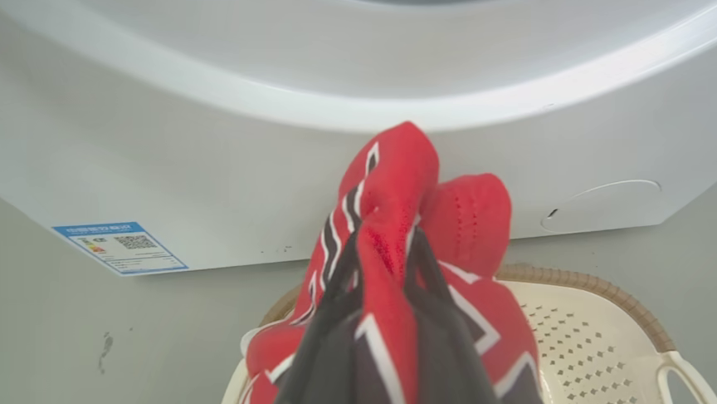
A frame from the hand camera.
Given the point at (460, 53) and the point at (36, 165), return the one closer to the camera.
[a] the point at (460, 53) [b] the point at (36, 165)
a
depth of the point at (683, 332)
[a] 0.410 metres [b] 0.219 metres
a
I'd like the distance from the camera to the point at (660, 317).
[a] 0.295 metres [b] 0.419 metres [c] 0.207 metres
b
Tell me how far into the scene the point at (395, 103) sits, measured from the camera.
[a] 0.267 metres [b] 0.183 metres
a
Measure the straight-line distance from the point at (534, 108) to the point at (683, 332).
[a] 0.163 metres [b] 0.350 metres [c] 0.112 metres [d] 0.239 metres
b
Please report the distance between the lens and the point at (534, 108).
[a] 0.260 metres [b] 0.138 metres
a
